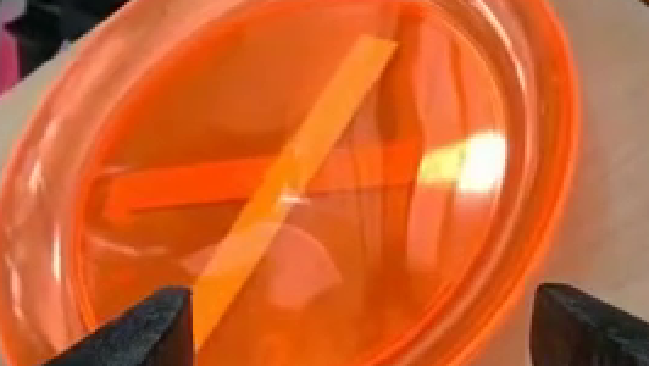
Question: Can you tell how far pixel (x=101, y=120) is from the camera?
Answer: Close to 9.2 in.

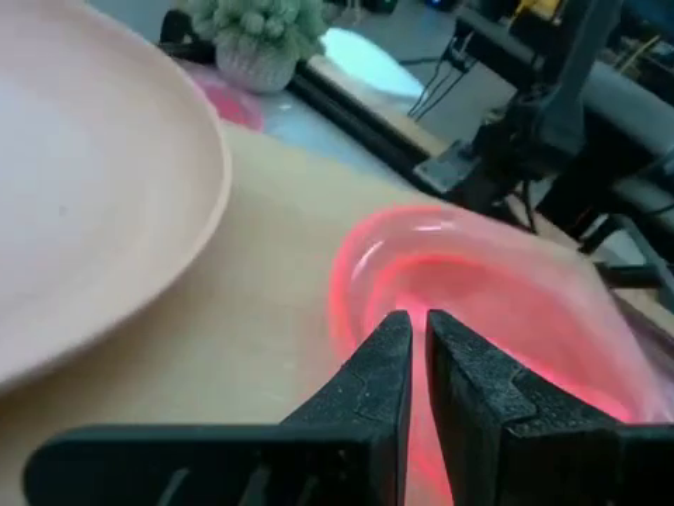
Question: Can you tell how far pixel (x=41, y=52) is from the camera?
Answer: Close to 7.4 in.

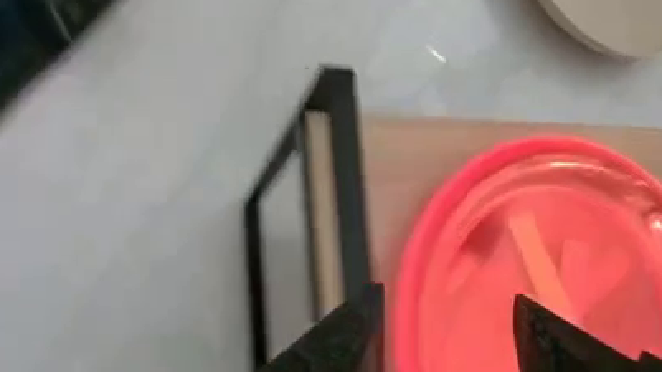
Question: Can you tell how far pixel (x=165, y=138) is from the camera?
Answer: Close to 13.2 in.

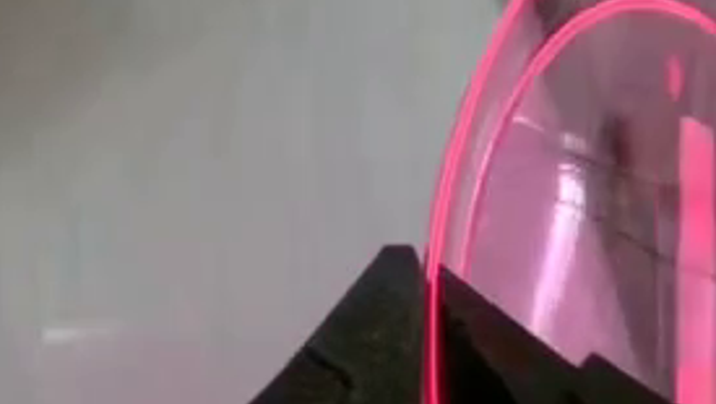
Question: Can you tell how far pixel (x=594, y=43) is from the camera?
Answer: Close to 6.1 in.

